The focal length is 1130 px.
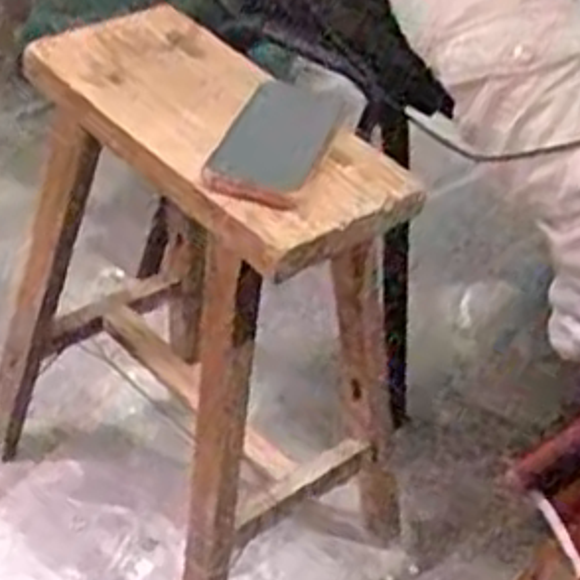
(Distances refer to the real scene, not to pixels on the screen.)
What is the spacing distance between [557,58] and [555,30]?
25 mm

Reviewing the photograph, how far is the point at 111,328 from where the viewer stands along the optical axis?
1.303m

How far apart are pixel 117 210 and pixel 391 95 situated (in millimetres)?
566

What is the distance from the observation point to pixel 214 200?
0.898 metres

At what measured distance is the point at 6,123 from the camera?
6.098 feet

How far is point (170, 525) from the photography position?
1277 millimetres

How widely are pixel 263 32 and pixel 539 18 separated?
369 millimetres

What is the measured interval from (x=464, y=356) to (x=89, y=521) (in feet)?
2.013

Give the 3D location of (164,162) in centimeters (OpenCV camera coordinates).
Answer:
(-10.2, -10.3, 93.1)

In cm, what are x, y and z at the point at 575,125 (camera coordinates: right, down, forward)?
(26.4, -15.1, 110.1)

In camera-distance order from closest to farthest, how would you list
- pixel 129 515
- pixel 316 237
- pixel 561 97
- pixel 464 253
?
pixel 316 237 < pixel 561 97 < pixel 129 515 < pixel 464 253

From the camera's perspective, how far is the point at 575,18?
1106 millimetres

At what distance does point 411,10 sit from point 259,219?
460 mm

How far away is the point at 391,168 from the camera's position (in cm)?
95.7

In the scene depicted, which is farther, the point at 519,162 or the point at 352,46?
the point at 352,46

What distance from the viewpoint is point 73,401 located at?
1.408 metres

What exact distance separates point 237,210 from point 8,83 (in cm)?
115.2

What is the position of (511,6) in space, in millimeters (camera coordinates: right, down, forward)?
(211, -269, 1142)

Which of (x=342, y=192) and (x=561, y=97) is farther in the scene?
(x=561, y=97)

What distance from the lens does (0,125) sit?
1.870 m

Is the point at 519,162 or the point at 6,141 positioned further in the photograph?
the point at 6,141

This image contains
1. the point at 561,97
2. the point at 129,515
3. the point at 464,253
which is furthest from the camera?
the point at 464,253

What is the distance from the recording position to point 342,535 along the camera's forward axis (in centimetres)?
126.2
